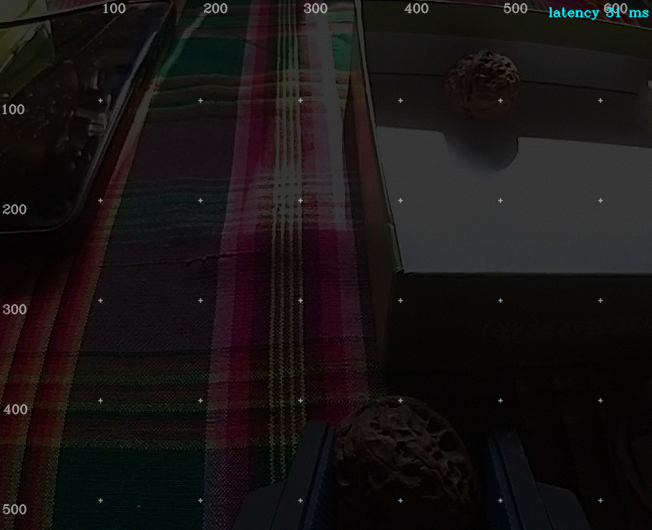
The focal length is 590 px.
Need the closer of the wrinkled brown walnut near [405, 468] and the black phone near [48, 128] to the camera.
wrinkled brown walnut
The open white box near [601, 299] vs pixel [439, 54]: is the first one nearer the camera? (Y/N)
Y
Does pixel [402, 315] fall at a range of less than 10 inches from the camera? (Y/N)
Y
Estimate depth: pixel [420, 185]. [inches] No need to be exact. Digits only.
7
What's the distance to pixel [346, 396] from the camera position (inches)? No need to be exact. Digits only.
5
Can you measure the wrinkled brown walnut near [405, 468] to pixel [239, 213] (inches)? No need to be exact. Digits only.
4
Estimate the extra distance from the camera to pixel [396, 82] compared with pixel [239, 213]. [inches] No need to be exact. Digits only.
2
